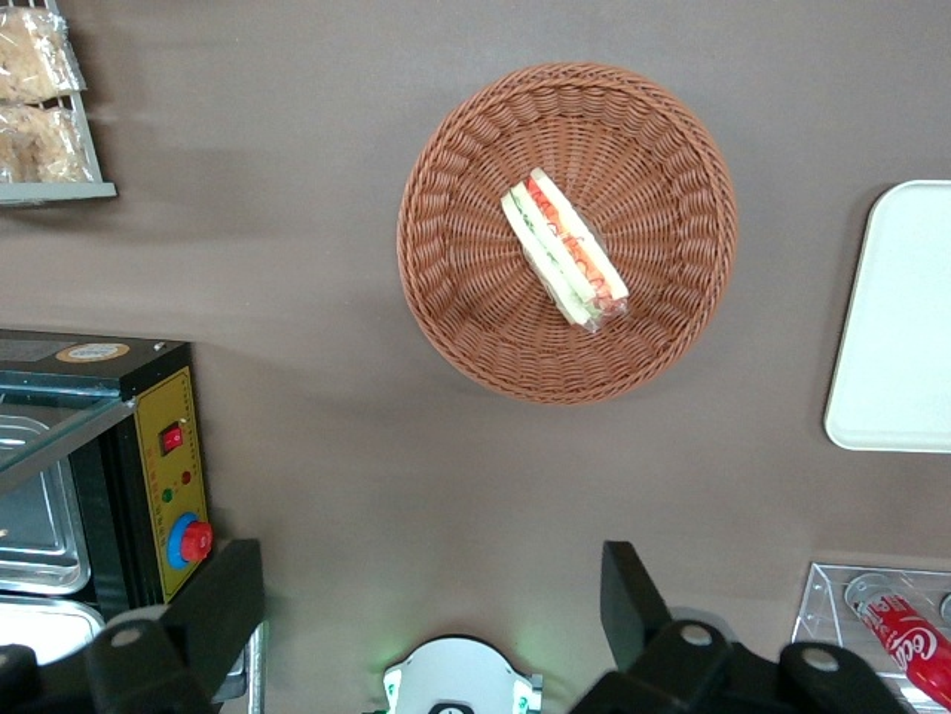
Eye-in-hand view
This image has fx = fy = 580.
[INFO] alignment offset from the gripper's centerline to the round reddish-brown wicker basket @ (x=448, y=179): left 1.4 cm, then up 15.7 cm
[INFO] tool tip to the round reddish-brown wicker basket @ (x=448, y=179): 41.7 cm
